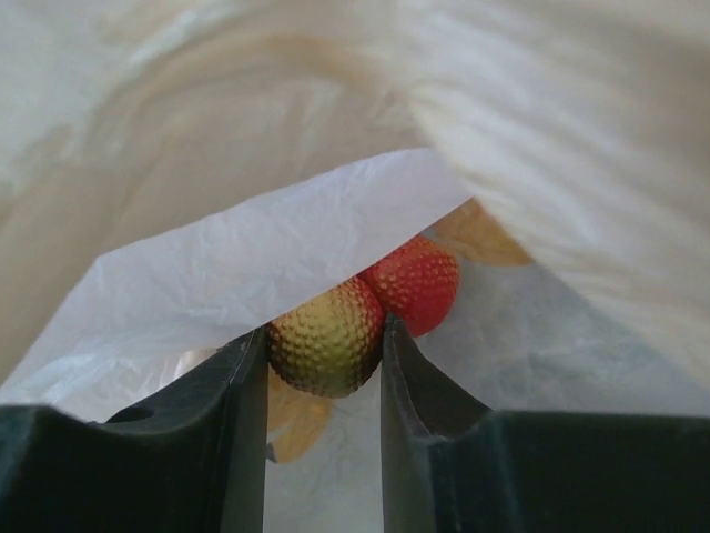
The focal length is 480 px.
1. closer to camera: the small bumpy red plastic ball at 419,283 or the small bumpy green-and-red plastic ball at 327,353?
The small bumpy green-and-red plastic ball.
2. distance from the small bumpy red plastic ball at 419,283 to the small bumpy green-and-red plastic ball at 327,353? Use metres.
0.04 meters.
3. does the spot at 75,491 sit closer to the lens than the spot at 208,142 does
Yes.
4. the depth at the spot at 597,258? Use metres.
0.16 meters.
5. Is the spot at 439,495 nearer than 0.12 meters to the camera or not?
Yes.
6. does the spot at 553,209 sit closer to the lens than the spot at 37,190 does
Yes.
